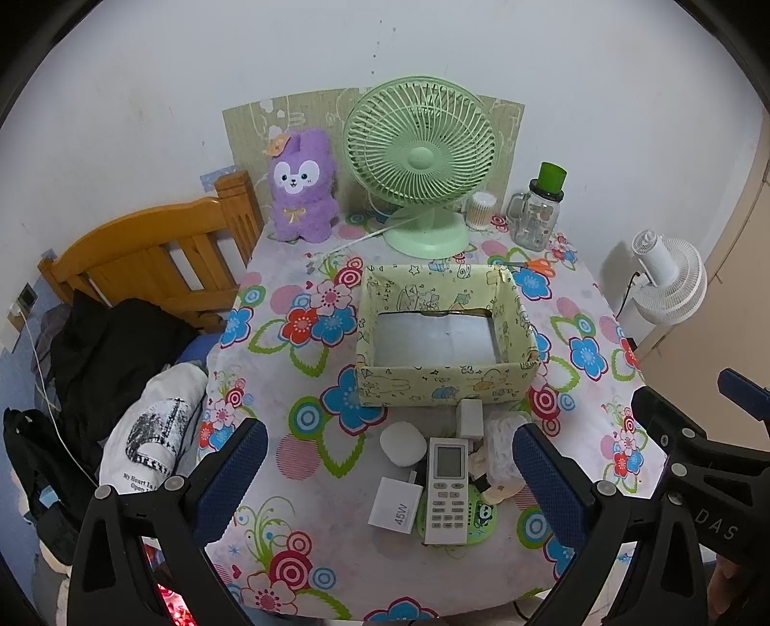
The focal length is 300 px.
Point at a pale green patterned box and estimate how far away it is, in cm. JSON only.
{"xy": [445, 384], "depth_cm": 30.2}
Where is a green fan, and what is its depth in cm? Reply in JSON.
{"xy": [422, 160], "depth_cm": 33.2}
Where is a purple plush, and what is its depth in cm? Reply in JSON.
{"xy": [301, 193], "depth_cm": 47.5}
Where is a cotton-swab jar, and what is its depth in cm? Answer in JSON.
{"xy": [481, 209], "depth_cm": 54.2}
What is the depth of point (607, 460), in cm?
30.3
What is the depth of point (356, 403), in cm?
36.4
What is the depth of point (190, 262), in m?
0.629
